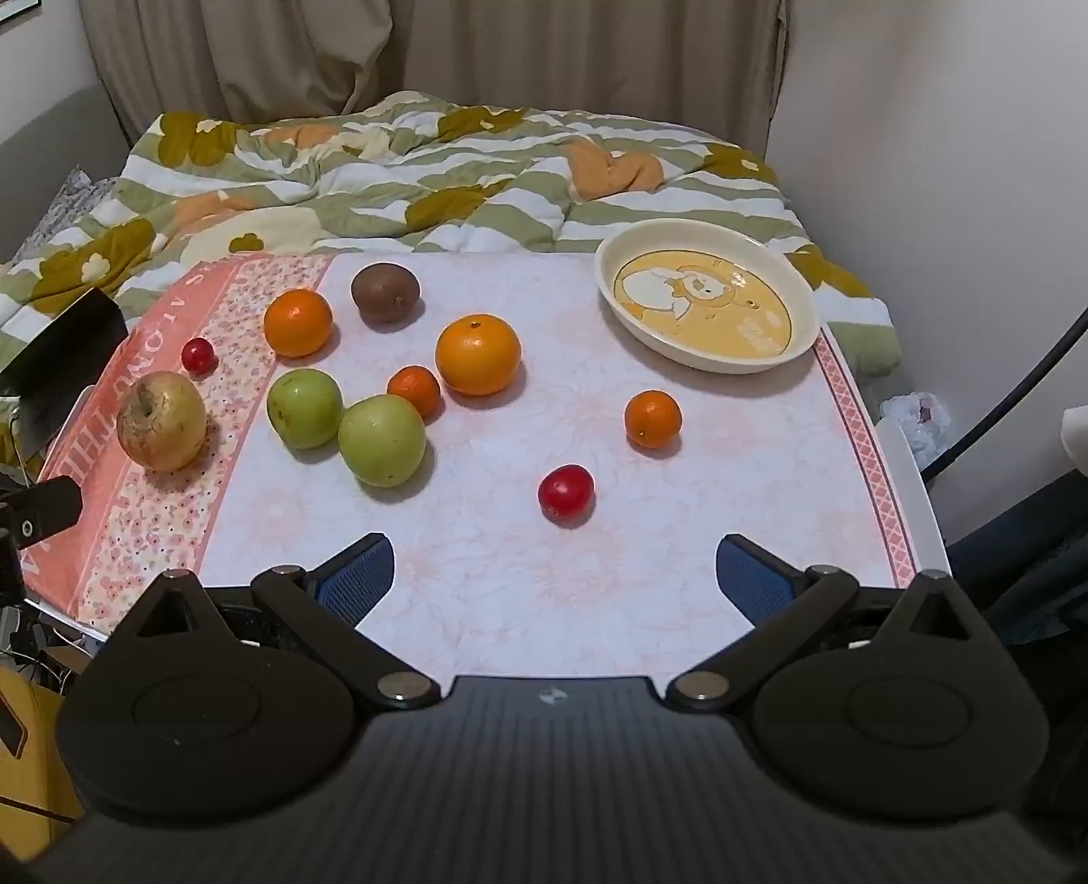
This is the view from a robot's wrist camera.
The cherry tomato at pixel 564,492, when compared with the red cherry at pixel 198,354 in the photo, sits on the right.
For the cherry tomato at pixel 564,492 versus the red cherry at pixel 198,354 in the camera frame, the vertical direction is down.
